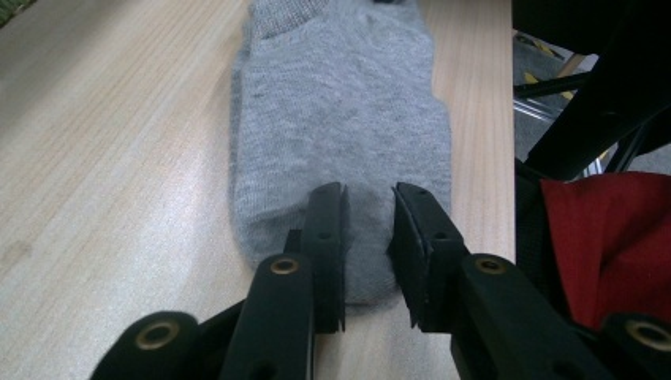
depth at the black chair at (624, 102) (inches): 12.5
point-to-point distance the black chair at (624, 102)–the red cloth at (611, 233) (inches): 7.2
